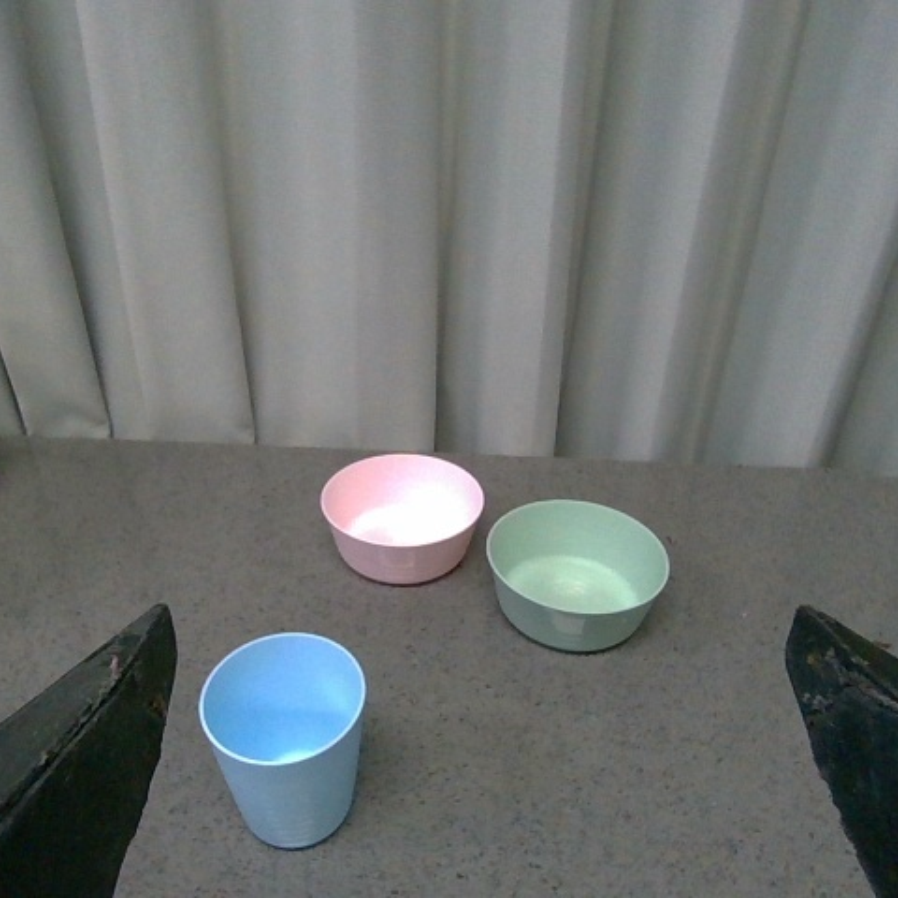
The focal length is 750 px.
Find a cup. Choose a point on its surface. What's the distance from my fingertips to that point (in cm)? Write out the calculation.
Where the fingertips would meet: at (463, 625), depth ~ 10.0 cm
Cup: at (285, 696), depth ~ 39.3 cm
Ahead = object depth - fingertip depth = 39.3 - 10.0 = 29.3 cm
Right of the fingertips ~ -7.1 cm
Down from the fingertips ~ 10.4 cm
Total distance = sqrt(ahead**2 + right**2 + down**2) = sqrt(29.3**2 + (-7.1)**2 + 10.4**2) = 31.9 cm
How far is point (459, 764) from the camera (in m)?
0.41
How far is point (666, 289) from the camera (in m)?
0.62
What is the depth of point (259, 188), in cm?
60.3
